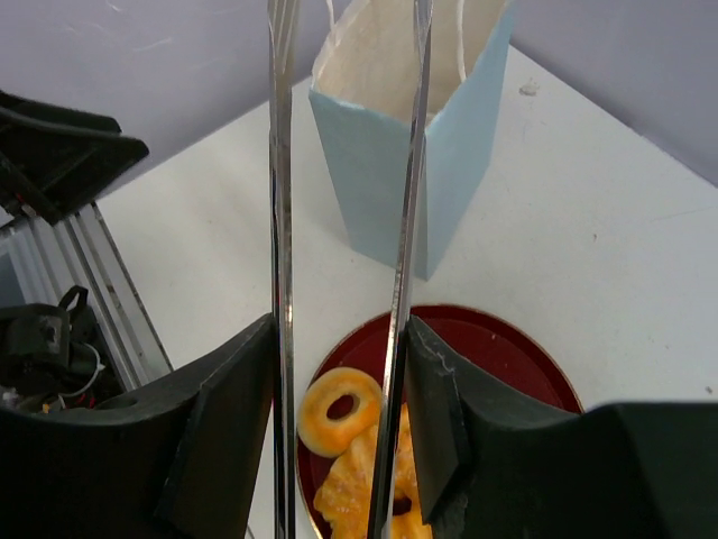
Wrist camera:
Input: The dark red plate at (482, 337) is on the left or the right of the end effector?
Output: Pretty sure it's right.
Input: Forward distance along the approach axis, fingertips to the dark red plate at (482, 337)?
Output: 189 mm ahead.
